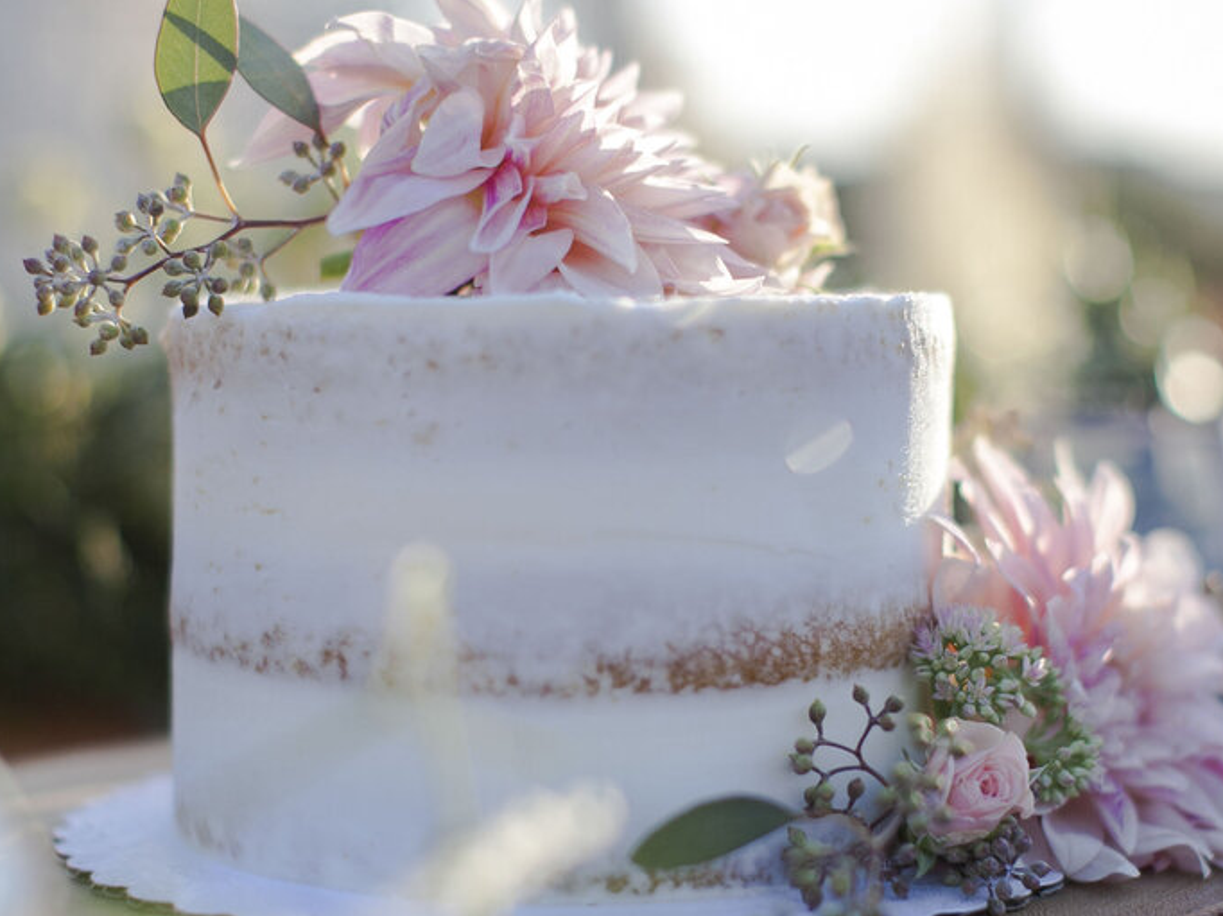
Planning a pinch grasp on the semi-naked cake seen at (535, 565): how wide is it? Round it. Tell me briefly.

Roughly 17 cm.

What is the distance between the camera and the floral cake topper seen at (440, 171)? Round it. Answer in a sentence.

It's about 49 cm away.

